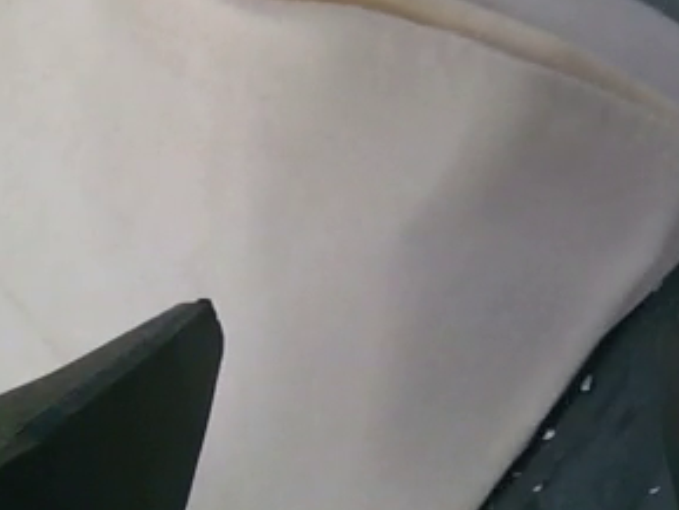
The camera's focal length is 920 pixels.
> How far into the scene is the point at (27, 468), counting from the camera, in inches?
About 3.7 in.
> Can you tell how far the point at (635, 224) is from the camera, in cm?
Approximately 18.8 cm.
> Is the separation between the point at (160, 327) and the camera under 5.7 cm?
no
